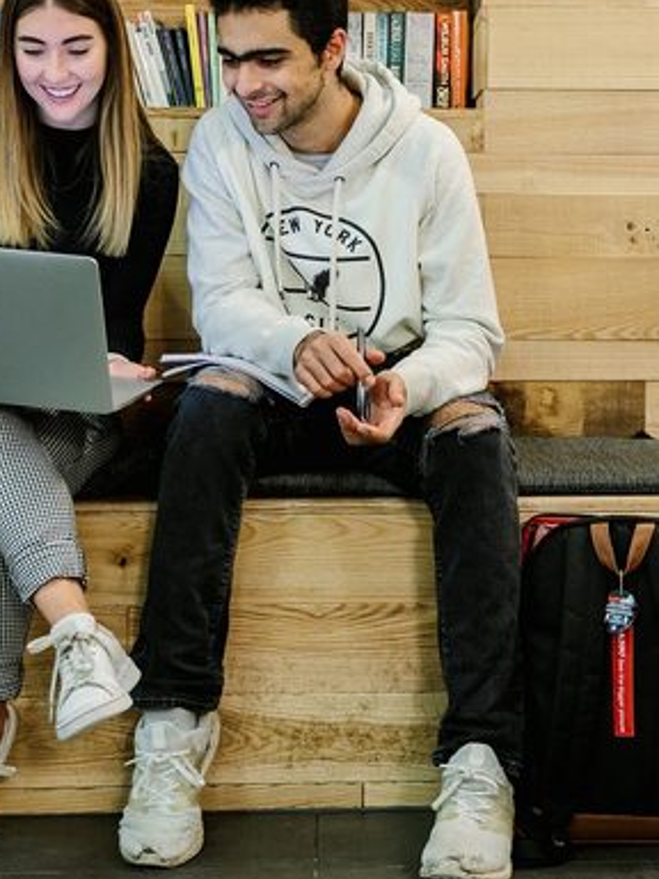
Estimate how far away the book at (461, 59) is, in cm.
267.0
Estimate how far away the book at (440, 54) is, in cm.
267.4
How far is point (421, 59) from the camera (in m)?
2.682
